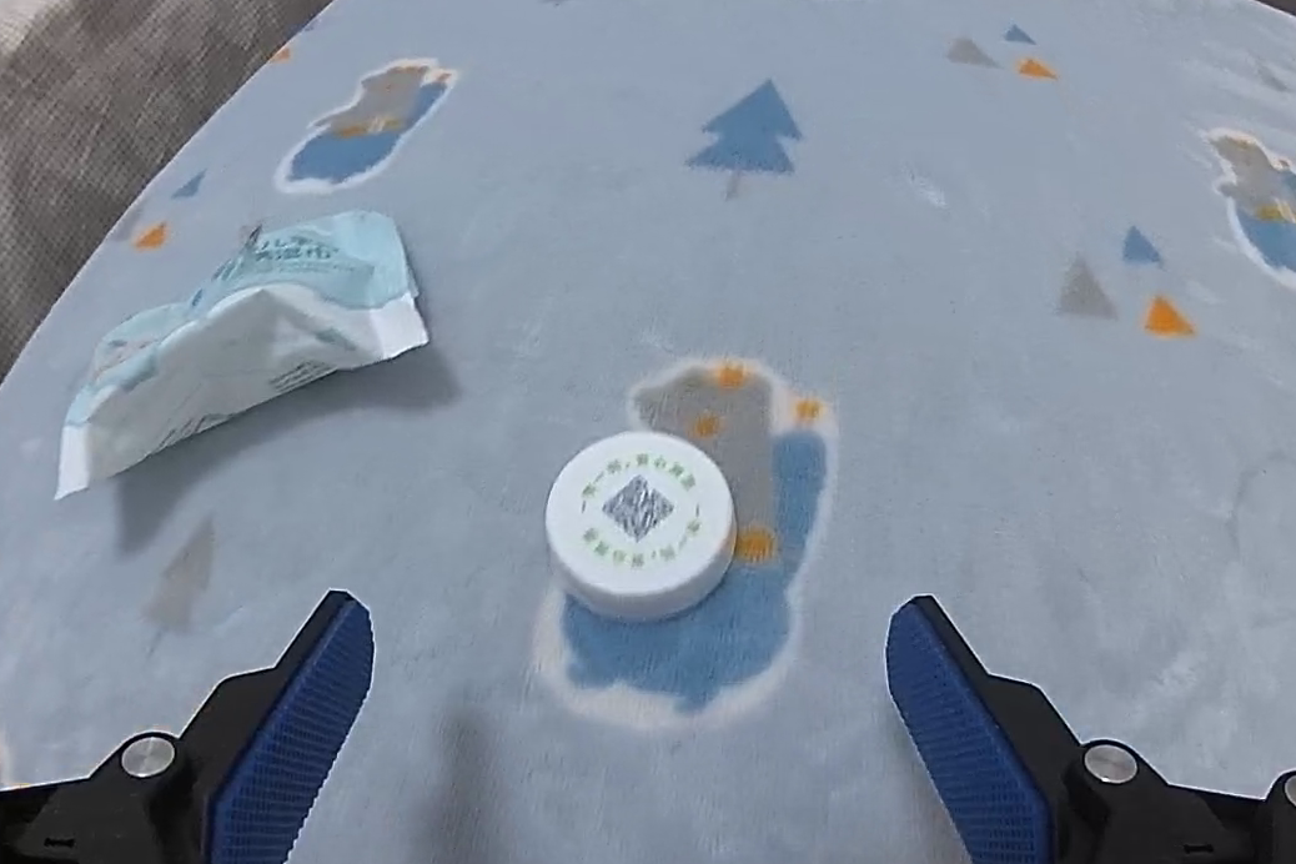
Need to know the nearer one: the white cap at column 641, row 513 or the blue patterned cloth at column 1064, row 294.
the white cap
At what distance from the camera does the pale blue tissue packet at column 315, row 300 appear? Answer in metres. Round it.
0.17 m
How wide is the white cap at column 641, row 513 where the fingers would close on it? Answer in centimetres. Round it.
4 cm
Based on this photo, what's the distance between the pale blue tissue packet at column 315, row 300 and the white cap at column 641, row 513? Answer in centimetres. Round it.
9 cm
